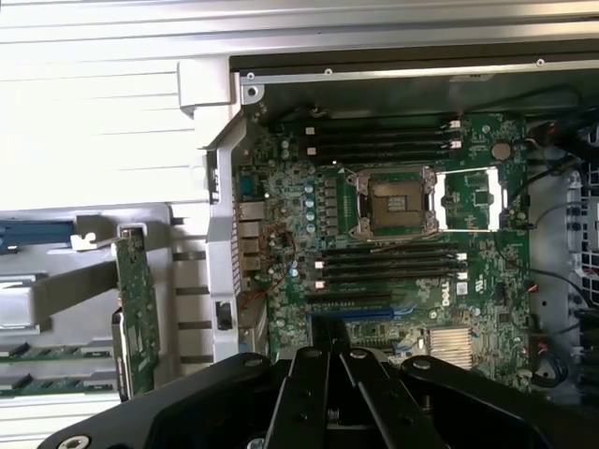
Let me know the depth of the point at [559, 202]. Measure in mm.

Approx. 401 millimetres

Could you estimate how far the point at [412, 422] is from the camera (mm)?

Approx. 75 millimetres

Looking at this photo, what's the depth of the point at [458, 210] (mm)?

Approx. 388 millimetres

Which one is more in the foreground, the point at [202, 137] or the point at [200, 346]?

The point at [202, 137]

